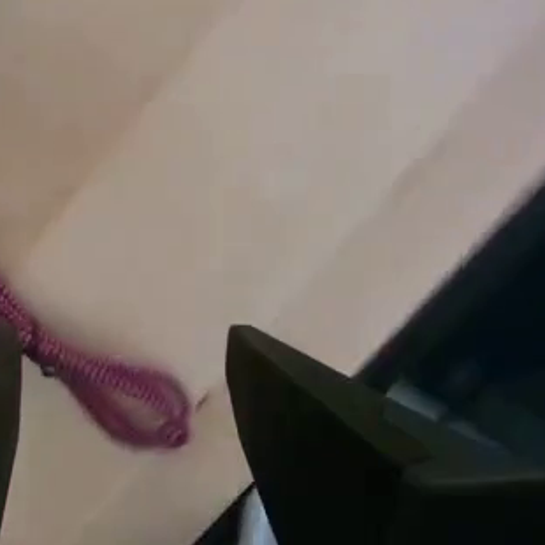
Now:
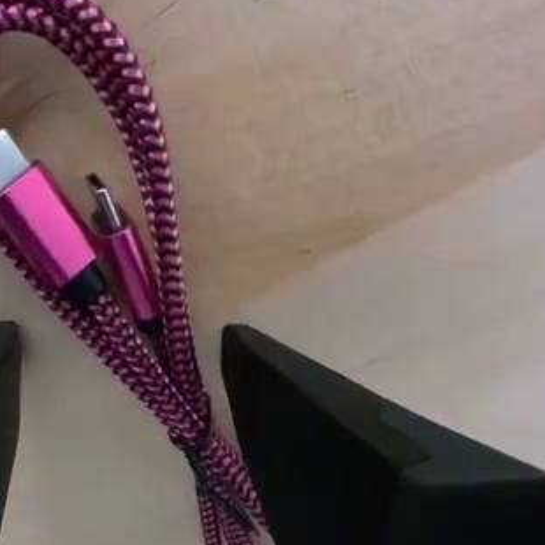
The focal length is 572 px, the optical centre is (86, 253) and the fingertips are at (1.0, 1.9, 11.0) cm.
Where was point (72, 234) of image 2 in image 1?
out of view
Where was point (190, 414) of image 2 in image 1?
[15, 327]
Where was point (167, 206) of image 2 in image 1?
out of view
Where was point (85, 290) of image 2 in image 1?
out of view
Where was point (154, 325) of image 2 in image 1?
out of view
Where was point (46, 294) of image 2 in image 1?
out of view
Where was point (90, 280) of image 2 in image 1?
out of view
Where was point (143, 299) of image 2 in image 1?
out of view
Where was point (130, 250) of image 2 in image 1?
out of view
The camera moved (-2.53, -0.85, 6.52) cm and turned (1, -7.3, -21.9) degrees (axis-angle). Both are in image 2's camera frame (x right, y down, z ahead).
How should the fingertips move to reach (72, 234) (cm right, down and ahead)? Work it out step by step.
Match in image 1: out of view, so can't triangulate
Depth: about 9.0 cm
Right of the camera = (x - centre x) * depth / focal length = (72 - 86) * 9.0 / 572 = -0.2 cm
Down from the camera = (y - centre y) * depth / focal length = (234 - 253) * 9.0 / 572 = -0.3 cm
From the fingertips = (right, down, depth) - fingertips = (-0.2, -0.3, 9.0) - (1.0, 1.9, 11.0) = (-1.2, -2.2, -2.0) cm
Is that point where the fingertips would close? no
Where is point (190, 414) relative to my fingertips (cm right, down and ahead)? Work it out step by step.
Match in image 1: (15, 327)
Lens distortion: small
Without the rotation = (15, 327) rotated by (-1, 7.3, 21.9) degrees = (62, 318)
Disparity in x = 62 - 190 = -128 px
Pixels from centre = 62 - 86 = -24 px
Depth = (focal length * move right - pixels from centre * move ahead) / disparity = (572 * (-2.53) - (-24) * 6.52) / (-128) = (-1447.16 - (-156.48)) / (-128) = -1290.68 / (-128) = 10.1 cm
Right of the camera = (x - centre x) * depth / focal length = (190 - 86) * 10.1 / 572 = 1.8 cm
Down from the camera = (y - centre y) * depth / focal length = (414 - 253) * 10.1 / 572 = 2.8 cm
From the fingertips = (right, down, depth) - fingertips = (1.8, 2.8, 10.1) - (1.0, 1.9, 11.0) = (0.8, 0.9, -0.9) cm
Is that point where the fingertips would close? yes
